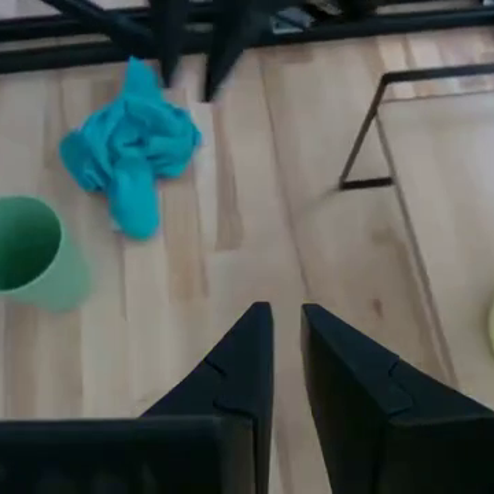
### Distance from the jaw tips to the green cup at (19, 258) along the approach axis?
29.1cm

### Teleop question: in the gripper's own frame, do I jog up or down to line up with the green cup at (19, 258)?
down

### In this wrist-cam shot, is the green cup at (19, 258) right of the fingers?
no

